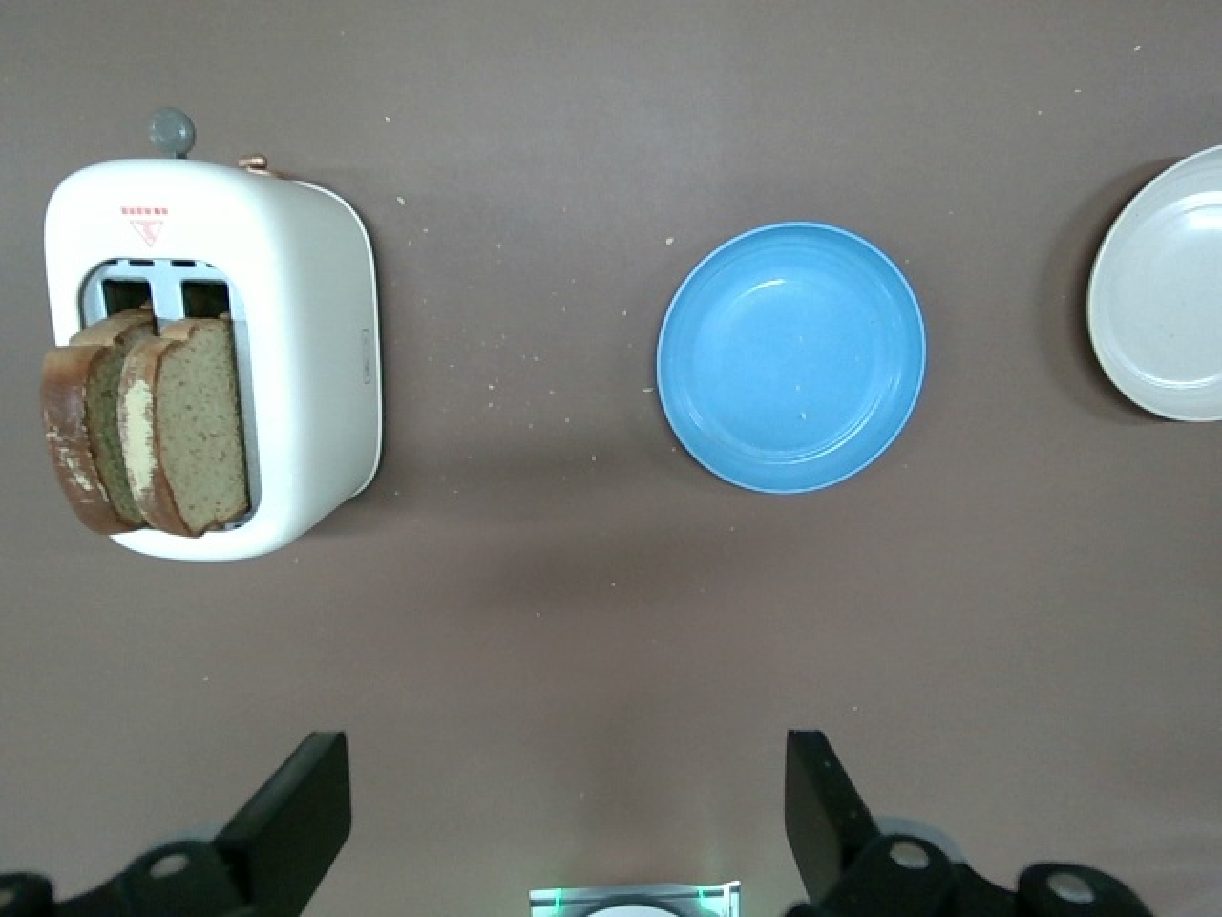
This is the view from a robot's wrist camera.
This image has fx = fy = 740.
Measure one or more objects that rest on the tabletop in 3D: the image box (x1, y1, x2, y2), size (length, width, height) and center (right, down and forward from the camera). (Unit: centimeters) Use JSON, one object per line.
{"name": "blue plate", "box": [657, 224, 926, 493], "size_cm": [19.3, 19.3, 1.8], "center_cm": [13.4, -7.3, 55.6]}

